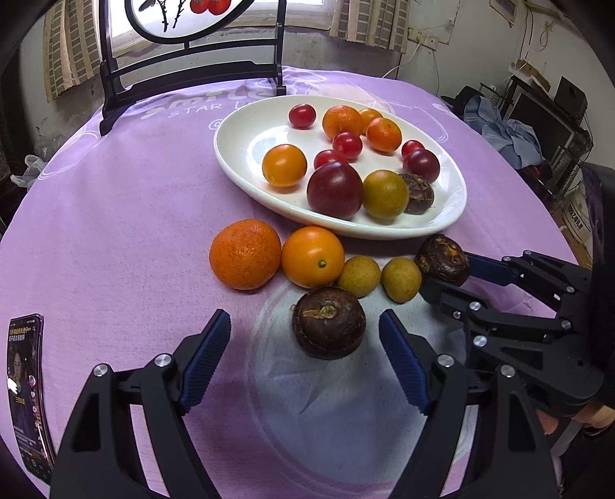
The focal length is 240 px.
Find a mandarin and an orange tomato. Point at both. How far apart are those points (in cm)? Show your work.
Mandarin: at (245, 253), depth ~ 12.5 cm
Orange tomato: at (312, 256), depth ~ 12.5 cm
Offset in the image plane ~ 3.6 cm
Depth offset = 12.5 - 12.5 = 0.0 cm
Distance = sqrt(offset in the image plane**2 + depth offset**2) = sqrt(3.6**2 + 0.0**2) = 3.6 cm
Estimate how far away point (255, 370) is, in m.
0.12
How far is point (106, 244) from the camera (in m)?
0.15
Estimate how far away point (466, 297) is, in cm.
11.7
